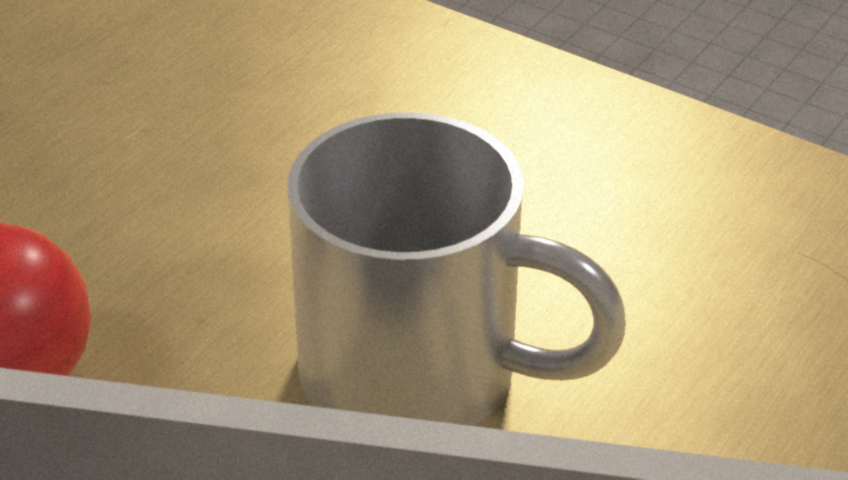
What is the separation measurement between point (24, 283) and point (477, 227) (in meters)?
0.144

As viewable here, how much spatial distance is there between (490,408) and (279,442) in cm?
12.0

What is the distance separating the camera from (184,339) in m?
0.563

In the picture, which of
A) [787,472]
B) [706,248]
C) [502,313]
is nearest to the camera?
[787,472]

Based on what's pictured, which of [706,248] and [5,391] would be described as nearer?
[5,391]

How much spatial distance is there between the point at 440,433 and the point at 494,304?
0.084m

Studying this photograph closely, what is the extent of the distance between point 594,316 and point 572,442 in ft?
0.264

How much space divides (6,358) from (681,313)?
0.735 ft

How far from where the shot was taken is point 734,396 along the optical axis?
544 mm

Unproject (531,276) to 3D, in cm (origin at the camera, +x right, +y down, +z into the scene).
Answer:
(3.8, 1.3, 58.7)

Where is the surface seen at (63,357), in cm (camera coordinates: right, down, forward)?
(-11.1, 3.6, 51.8)

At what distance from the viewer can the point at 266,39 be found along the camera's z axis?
0.699 metres

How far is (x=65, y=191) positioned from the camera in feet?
2.041

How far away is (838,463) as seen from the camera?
0.522 meters

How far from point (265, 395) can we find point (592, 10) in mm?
1618

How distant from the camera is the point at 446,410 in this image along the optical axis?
52.1 cm

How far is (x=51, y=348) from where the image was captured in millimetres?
512

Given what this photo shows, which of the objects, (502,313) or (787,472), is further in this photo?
(502,313)

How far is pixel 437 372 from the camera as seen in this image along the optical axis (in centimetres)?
50.9

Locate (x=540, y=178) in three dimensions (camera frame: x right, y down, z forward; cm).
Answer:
(4.4, -2.3, 62.9)

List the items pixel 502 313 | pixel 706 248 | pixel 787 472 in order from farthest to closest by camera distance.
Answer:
1. pixel 706 248
2. pixel 502 313
3. pixel 787 472

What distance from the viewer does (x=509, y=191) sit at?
514 mm

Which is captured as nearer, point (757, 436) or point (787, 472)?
point (787, 472)
